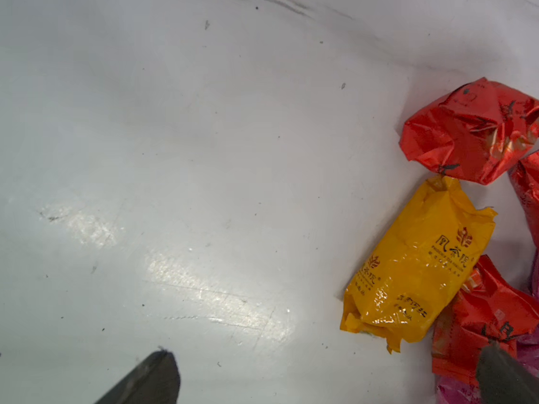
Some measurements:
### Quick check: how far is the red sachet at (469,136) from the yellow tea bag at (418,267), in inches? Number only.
3.0

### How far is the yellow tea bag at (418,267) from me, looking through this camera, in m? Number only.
0.192

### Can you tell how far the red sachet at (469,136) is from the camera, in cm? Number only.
16.8

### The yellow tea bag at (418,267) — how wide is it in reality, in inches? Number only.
2.2

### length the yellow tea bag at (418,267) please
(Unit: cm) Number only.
10.0

